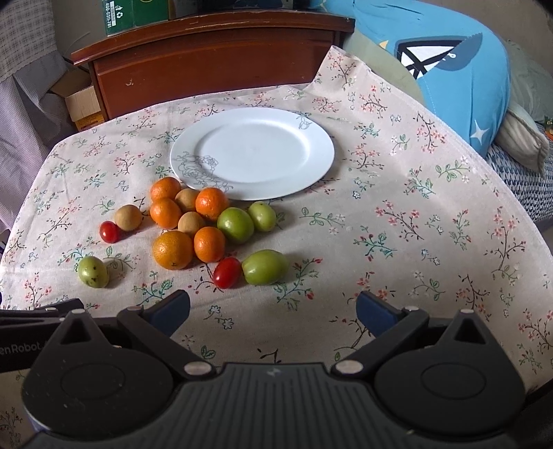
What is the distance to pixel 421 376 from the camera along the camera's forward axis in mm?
48

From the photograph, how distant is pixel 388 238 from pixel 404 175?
0.394 ft

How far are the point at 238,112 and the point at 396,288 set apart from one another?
0.33 meters

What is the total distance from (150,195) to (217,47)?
0.28m

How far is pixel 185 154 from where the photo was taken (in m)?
0.30

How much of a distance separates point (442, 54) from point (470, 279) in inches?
10.01

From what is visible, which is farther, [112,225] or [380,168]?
[380,168]

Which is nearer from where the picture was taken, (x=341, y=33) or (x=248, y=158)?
(x=248, y=158)

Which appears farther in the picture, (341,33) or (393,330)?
(341,33)

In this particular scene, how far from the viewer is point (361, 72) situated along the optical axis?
1.139 feet

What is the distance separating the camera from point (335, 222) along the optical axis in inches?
9.84

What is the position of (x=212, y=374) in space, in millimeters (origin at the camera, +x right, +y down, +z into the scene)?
(-15, 35, 55)

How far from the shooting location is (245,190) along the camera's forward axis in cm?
26.1

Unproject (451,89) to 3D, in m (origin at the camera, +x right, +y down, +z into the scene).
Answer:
(0.200, -0.160, 0.202)

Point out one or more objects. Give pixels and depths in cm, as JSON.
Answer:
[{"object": "floral tablecloth", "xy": [397, 221], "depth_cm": 25.3}]

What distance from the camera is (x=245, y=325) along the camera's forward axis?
18.5 centimetres

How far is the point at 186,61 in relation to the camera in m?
0.35

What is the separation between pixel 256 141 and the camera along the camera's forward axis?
33.1 centimetres
